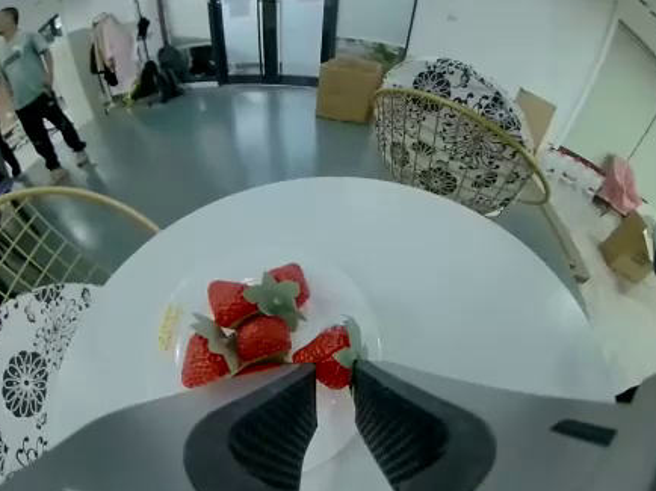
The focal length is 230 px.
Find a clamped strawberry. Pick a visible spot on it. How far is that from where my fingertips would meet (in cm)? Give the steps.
Where the fingertips would meet: pixel (348, 356), depth ~ 11.0 cm
Clamped strawberry: pixel (333, 351), depth ~ 9.9 cm
Forward = object depth - fingertip depth = 9.9 - 11.0 = -1.1 cm
Right of the fingertips ~ -0.8 cm
Down from the fingertips ~ -0.8 cm
Distance = sqrt(forward**2 + right**2 + down**2) = sqrt((-1.1)**2 + (-0.8)**2 + (-0.8)**2) = 1.6 cm
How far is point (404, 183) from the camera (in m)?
0.621
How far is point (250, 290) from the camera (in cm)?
13.1
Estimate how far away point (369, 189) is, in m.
0.259
